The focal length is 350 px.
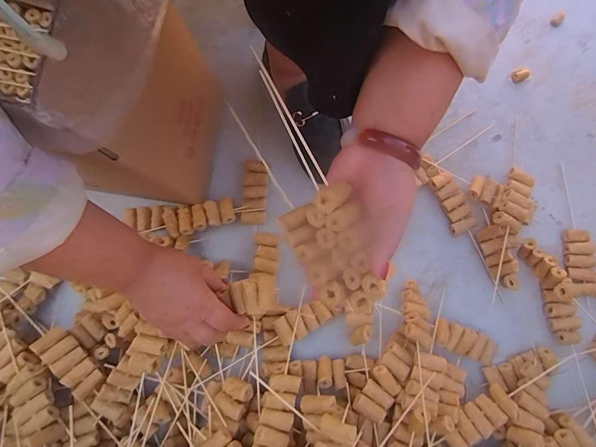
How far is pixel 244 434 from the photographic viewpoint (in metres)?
0.431

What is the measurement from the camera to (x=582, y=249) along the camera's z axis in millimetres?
484

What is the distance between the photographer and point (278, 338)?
1.609 ft

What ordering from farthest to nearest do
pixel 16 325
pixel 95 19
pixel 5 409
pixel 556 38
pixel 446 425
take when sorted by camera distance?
pixel 556 38, pixel 16 325, pixel 5 409, pixel 446 425, pixel 95 19

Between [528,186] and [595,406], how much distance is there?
0.302 metres

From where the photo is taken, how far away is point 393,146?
0.282 metres

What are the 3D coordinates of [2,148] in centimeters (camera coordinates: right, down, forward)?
(-19.0, -4.9, 24.6)

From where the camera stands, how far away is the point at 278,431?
15.70 inches

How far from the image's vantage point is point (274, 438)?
0.394 m

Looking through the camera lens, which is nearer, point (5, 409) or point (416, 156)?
point (416, 156)

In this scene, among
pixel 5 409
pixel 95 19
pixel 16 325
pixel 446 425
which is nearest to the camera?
pixel 95 19

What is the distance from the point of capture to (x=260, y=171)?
0.568 metres

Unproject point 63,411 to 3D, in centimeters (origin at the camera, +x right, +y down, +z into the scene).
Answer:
(-28.3, 22.9, 45.6)

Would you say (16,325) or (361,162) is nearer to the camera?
(361,162)

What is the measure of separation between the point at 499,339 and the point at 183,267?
0.439 metres

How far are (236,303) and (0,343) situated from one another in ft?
1.067

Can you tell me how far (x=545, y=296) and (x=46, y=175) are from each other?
59.5cm

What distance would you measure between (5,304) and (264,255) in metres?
0.372

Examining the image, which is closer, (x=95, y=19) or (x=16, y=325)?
(x=95, y=19)

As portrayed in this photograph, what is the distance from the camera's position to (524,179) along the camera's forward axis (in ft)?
1.607

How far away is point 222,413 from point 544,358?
0.427 meters

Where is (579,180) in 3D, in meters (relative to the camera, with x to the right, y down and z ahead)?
(0.445, -0.068, 0.519)

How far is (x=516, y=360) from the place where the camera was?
1.512 ft
